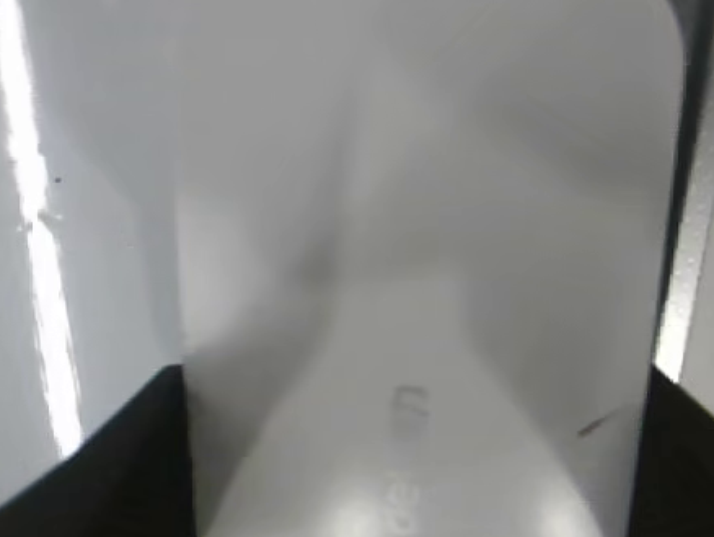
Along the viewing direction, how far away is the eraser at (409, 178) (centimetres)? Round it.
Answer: approximately 9 centimetres
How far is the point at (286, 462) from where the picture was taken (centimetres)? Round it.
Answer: approximately 10 centimetres
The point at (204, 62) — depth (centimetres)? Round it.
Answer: approximately 9 centimetres
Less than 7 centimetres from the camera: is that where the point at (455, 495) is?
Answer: nope
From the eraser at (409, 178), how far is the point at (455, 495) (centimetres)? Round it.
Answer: approximately 4 centimetres
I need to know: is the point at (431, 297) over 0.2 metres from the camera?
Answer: nope
